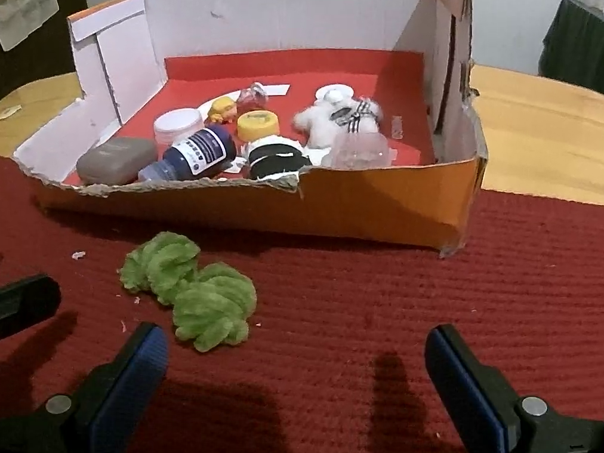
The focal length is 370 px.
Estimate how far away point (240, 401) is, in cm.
13.2
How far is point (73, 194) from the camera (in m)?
0.179
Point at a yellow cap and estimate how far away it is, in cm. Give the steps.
Location: (258, 123)
Edge pixels: (237, 130), (277, 118)
Apparent span = sqrt((277 - 237)^2 + (130 - 118)^2) = 42 px
True span: about 3.0 cm
Depth = focal length * true span / apparent span = 370 * 3.0 / 42 = 26.4 cm
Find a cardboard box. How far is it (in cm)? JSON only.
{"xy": [125, 43], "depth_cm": 28.3}
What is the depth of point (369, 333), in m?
0.149
